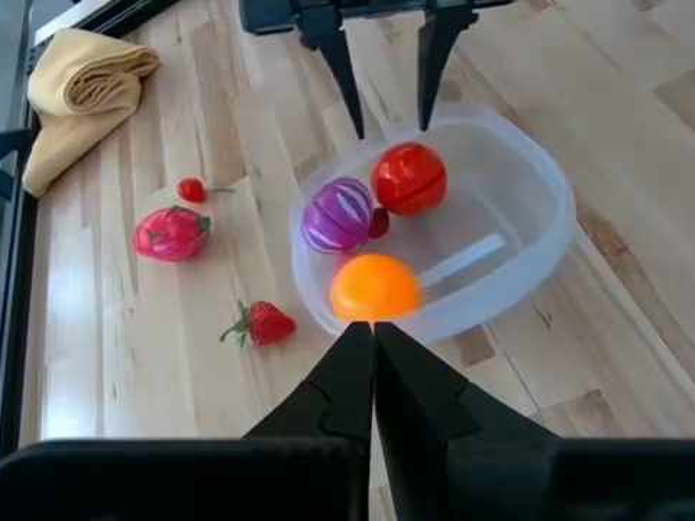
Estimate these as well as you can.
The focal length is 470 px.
1. Want to know: the pink-red fruit or the strawberry, nearer the gripper tips?
the strawberry
